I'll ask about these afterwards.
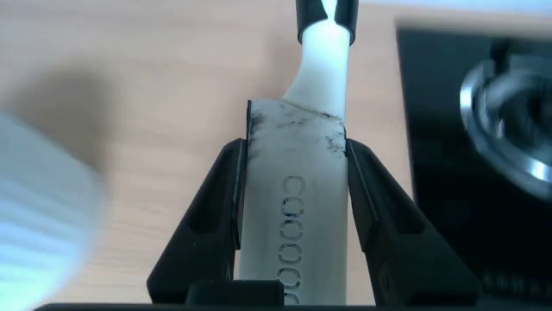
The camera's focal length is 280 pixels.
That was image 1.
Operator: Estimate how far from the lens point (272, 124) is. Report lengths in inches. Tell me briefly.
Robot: Looks like 5.0 inches.
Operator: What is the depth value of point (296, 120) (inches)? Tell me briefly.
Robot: 5.0 inches from the camera.
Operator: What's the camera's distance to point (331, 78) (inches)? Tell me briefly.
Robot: About 5.3 inches.
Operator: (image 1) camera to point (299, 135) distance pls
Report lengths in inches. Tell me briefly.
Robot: About 4.9 inches.
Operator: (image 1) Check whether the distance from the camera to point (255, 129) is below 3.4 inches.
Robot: No
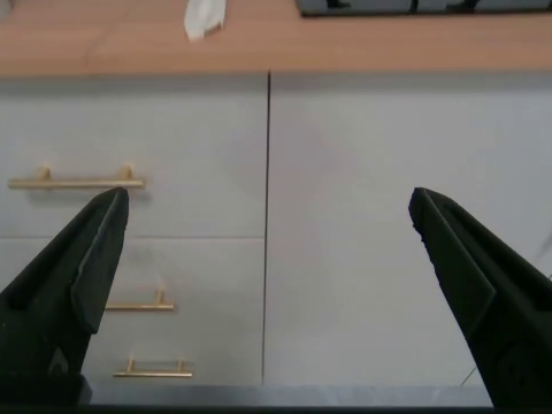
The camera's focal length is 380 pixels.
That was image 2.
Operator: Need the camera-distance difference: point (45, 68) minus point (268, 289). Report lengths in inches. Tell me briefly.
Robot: Looks like -9.9 inches.
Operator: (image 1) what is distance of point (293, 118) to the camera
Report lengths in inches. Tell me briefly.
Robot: The depth is 5.0 inches.
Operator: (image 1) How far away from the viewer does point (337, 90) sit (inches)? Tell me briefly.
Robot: About 5.3 inches.
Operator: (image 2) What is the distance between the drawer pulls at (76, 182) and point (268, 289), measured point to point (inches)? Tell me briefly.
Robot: ~11.6 inches
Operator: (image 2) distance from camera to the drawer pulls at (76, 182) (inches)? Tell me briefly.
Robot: I'd say 14.4 inches.
